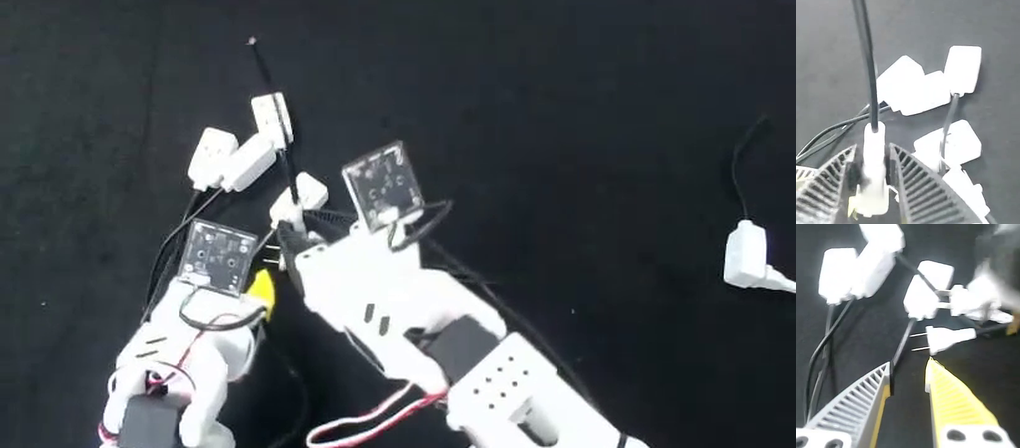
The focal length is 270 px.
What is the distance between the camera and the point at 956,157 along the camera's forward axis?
0.733 ft

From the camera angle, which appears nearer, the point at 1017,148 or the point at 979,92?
the point at 1017,148

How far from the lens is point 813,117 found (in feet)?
1.010

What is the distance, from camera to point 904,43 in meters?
0.347

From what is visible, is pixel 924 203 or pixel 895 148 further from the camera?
pixel 895 148

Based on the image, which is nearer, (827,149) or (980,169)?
(980,169)

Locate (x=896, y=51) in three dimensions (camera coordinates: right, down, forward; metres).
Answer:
(-0.014, -0.076, 0.341)

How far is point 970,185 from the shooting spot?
210 mm

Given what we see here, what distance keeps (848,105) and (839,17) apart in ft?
0.592

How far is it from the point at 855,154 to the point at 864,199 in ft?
0.078

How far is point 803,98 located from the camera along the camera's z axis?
1.088 feet

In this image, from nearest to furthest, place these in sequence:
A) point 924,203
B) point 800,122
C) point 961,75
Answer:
point 924,203 → point 961,75 → point 800,122

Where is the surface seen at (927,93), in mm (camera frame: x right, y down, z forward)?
(18, -17, 256)

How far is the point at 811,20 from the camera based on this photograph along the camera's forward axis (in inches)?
16.96

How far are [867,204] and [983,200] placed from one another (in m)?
0.111

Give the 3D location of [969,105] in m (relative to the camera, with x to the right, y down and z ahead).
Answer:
(0.060, -0.006, 0.270)

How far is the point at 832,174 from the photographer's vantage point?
106 millimetres

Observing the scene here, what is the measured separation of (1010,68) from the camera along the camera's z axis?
0.284 m

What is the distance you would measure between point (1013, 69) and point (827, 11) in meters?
0.303

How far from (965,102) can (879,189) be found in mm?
168

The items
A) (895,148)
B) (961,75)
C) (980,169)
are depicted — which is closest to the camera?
(895,148)

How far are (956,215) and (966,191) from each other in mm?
123

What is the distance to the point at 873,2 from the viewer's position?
41.7 centimetres
